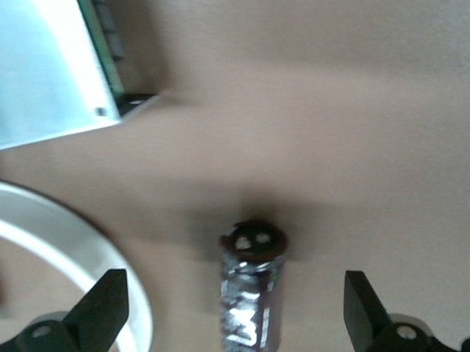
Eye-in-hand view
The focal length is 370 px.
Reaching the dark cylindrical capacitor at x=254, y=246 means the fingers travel 0.8 cm to the right, 2.3 cm up and 0.7 cm back.
